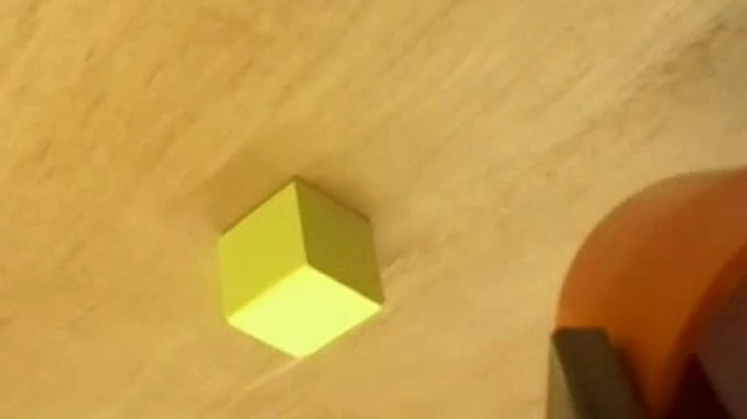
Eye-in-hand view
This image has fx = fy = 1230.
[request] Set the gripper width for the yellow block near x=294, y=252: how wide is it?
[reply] It measures about 4.7 cm.
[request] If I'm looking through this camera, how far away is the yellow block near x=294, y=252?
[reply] That's 32.7 cm.
